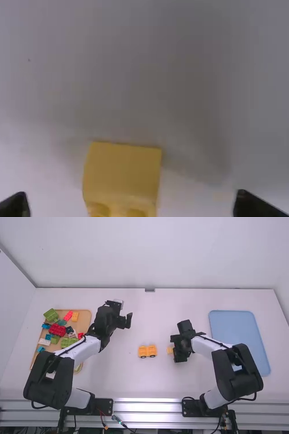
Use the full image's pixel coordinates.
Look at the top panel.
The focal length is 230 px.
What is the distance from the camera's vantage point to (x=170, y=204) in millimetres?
118

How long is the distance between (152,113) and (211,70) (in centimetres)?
2.6

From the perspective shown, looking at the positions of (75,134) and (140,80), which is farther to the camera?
(75,134)

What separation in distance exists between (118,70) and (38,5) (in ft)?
0.101

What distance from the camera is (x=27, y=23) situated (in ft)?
0.235

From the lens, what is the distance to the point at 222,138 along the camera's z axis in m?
0.086

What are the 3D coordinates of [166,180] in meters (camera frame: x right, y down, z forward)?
(0.010, 0.034, 0.107)

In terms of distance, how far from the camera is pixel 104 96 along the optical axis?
0.084 m

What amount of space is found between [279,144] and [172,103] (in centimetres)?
4.2

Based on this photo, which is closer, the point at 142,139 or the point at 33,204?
the point at 142,139

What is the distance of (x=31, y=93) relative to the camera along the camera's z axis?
88mm

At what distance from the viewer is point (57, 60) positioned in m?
0.078

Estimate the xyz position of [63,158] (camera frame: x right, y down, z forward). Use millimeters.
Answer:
(-40, 25, 110)

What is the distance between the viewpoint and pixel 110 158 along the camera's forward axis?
0.306ft

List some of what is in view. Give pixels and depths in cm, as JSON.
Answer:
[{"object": "yellow block", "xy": [122, 176], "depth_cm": 8.9}]

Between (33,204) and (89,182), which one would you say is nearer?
(89,182)

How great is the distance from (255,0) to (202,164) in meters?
0.062

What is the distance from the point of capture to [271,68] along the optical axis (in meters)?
0.068
